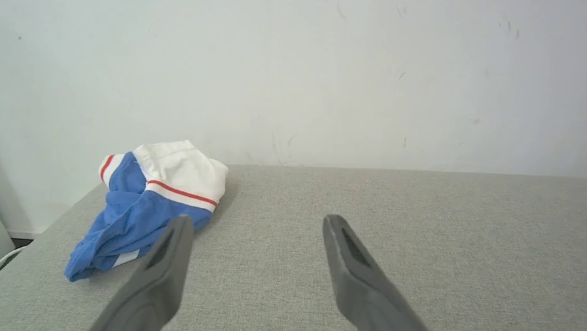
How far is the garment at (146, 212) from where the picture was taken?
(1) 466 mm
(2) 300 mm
2
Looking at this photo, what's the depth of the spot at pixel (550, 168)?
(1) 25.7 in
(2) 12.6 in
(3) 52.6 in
1
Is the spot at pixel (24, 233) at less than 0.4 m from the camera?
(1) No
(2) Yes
1
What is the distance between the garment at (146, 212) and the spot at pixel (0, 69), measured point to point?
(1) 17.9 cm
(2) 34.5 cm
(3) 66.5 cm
3
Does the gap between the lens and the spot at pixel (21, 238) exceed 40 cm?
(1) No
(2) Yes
2
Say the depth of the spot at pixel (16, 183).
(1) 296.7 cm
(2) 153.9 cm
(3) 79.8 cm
3
